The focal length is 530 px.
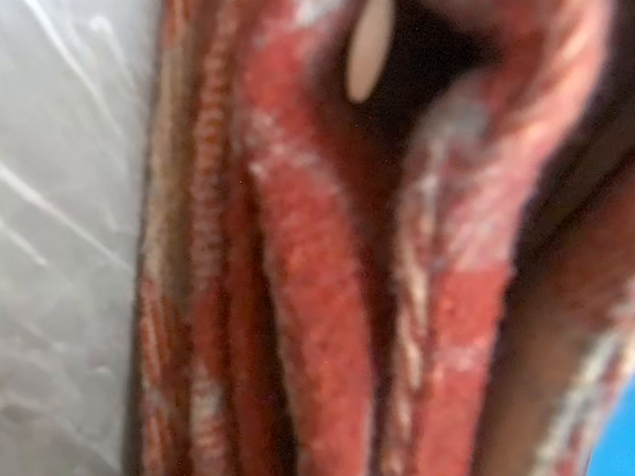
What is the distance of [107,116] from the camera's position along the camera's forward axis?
0.225 feet

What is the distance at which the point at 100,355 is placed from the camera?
74 millimetres

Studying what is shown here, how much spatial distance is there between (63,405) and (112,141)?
1.44 inches

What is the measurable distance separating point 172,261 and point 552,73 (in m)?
0.049

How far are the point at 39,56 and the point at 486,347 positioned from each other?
0.062 metres

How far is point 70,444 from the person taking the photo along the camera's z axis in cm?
7.1

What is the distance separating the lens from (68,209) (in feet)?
0.211

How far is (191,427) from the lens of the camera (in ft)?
0.242

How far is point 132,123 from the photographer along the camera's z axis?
0.073 m

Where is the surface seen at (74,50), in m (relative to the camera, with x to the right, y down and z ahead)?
(-0.030, -0.022, 0.062)

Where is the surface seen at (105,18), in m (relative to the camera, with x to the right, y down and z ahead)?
(-0.027, -0.027, 0.066)

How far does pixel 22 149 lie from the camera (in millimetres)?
57

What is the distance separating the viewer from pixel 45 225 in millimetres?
61

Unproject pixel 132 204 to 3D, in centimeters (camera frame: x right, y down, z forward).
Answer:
(-2.7, -0.5, 7.6)

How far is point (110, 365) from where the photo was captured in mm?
76

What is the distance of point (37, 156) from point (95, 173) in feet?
0.033
